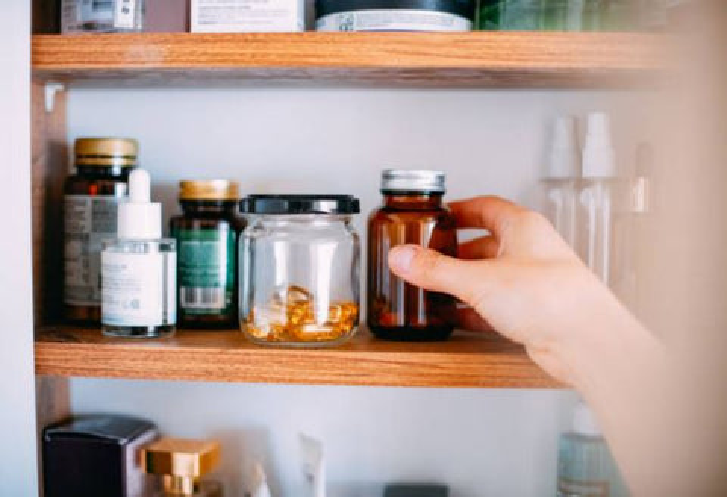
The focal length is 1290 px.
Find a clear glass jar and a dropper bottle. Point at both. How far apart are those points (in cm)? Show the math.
Clear glass jar: pixel (299, 270), depth ≈ 71.5 cm
Dropper bottle: pixel (140, 268), depth ≈ 70.1 cm
Gap across the image ≈ 8.6 cm
Depth gap = 71.5 − 70.1 = 1.4 cm
Total distance = √(gap across the image² + depth gap²) = √(8.6² + 1.4²) = 8.7 cm
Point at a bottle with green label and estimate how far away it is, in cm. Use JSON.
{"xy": [208, 253], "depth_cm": 73.1}
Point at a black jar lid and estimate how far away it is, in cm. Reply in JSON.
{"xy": [300, 205], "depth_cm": 68.5}
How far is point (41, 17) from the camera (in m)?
0.750
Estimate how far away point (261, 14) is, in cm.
69.9
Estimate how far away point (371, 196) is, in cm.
78.9
